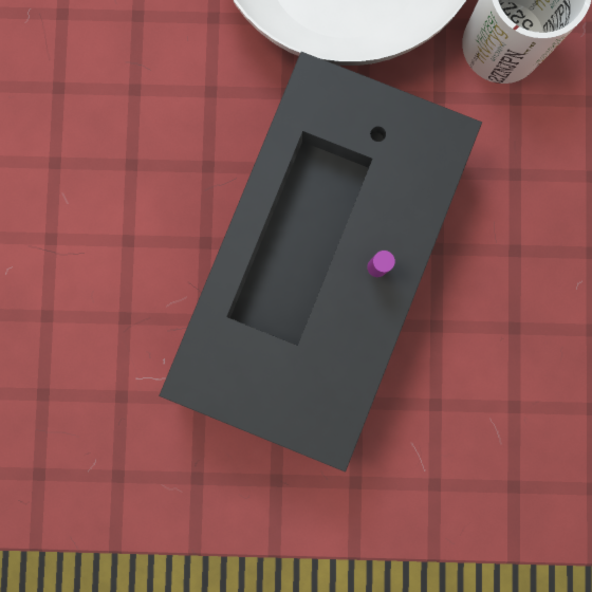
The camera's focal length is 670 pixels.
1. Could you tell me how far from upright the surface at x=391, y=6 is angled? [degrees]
90 deg
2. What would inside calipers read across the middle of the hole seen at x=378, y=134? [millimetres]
8 millimetres
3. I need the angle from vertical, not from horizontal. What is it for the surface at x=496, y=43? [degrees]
1 deg
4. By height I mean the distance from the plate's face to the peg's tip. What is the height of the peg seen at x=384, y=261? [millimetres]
27 millimetres
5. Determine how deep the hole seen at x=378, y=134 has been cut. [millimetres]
10 millimetres
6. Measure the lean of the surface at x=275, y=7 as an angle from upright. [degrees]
59 deg
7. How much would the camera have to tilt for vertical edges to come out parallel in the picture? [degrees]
86 deg
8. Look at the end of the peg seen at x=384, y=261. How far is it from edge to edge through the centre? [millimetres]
10 millimetres
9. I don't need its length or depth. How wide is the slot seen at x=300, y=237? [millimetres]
40 millimetres
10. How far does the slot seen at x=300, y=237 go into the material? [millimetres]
19 millimetres
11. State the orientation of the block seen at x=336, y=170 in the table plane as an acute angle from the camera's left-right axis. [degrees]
68 deg
